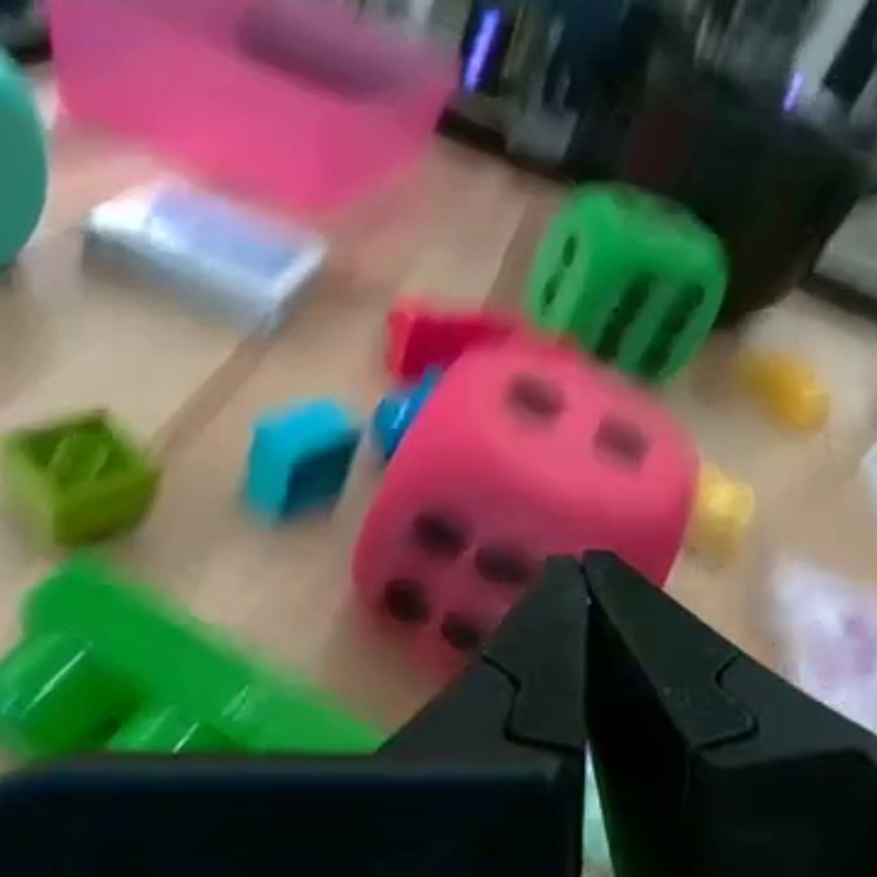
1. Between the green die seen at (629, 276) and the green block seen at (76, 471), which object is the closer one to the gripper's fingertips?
The green block.
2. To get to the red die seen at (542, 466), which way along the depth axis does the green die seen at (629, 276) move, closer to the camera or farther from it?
Closer.
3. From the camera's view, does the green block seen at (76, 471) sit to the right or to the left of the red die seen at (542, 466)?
Left.
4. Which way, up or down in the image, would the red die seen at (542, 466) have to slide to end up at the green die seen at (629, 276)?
Up.
